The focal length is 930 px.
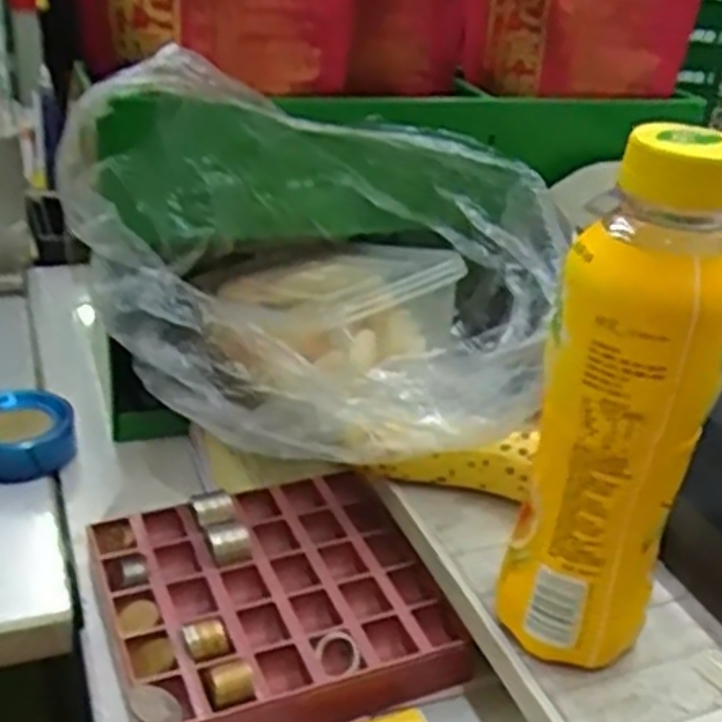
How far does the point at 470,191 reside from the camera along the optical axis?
534mm

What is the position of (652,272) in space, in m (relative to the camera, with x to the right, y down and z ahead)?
(0.098, -0.030, 0.314)

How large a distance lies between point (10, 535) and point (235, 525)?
0.128 metres

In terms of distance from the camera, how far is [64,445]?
552 millimetres

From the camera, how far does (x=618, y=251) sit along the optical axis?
1.056ft

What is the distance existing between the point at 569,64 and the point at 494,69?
0.051m

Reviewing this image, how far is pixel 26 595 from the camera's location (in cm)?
45.3

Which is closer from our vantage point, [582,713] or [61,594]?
[582,713]

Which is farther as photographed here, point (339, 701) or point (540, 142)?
point (540, 142)

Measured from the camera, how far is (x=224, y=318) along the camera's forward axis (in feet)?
1.588

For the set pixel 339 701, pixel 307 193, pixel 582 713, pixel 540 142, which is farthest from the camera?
pixel 540 142

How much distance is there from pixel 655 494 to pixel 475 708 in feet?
0.491

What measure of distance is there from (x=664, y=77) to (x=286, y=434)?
1.256ft

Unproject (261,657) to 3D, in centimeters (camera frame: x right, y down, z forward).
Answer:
(-4.4, 13.1, 40.9)

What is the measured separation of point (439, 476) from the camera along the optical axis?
0.484m

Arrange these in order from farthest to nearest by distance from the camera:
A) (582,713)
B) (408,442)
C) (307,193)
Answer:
(307,193) > (408,442) > (582,713)

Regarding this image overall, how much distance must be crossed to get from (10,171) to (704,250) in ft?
1.609

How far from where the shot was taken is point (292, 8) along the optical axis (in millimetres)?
536

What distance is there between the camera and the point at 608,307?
32.3 centimetres

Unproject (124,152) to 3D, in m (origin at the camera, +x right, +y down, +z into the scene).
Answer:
(-0.117, -0.104, 0.467)

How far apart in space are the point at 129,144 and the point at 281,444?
167 mm

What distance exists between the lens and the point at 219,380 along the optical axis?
1.549 ft

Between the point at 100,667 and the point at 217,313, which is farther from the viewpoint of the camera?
the point at 217,313
